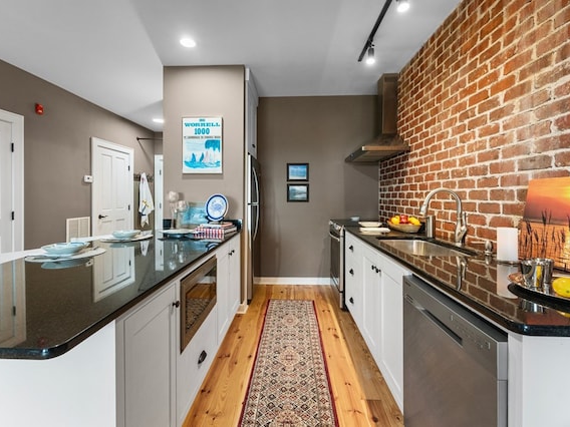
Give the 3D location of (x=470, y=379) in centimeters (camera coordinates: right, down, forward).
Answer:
(56, 51, 88)

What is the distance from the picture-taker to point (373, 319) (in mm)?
1955

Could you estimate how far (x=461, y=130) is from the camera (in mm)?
2041

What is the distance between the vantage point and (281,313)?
3.02 m

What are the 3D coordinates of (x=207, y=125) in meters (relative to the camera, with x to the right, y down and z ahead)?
(-0.82, -0.92, 3.02)

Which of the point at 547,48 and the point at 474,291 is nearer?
the point at 474,291

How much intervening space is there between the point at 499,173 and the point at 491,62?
67cm

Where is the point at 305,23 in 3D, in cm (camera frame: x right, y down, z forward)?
(16, -152, 231)

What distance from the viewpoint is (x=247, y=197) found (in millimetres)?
3070

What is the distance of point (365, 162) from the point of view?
3.94 meters

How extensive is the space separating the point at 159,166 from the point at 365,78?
4.40 metres

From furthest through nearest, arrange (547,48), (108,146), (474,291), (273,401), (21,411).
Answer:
(108,146) → (273,401) → (547,48) → (474,291) → (21,411)

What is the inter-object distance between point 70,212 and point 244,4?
3587 millimetres

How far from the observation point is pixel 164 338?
1152 millimetres

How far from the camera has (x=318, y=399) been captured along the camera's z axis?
173 cm

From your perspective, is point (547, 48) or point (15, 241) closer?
point (547, 48)

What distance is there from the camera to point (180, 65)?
9.93 feet

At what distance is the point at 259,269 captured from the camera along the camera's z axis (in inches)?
157

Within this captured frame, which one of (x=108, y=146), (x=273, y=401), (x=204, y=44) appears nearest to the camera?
(x=273, y=401)

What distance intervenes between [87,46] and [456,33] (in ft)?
10.5

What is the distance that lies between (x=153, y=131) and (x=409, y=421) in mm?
6244

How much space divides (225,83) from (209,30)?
0.63 metres

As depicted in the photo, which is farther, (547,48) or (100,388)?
(547,48)
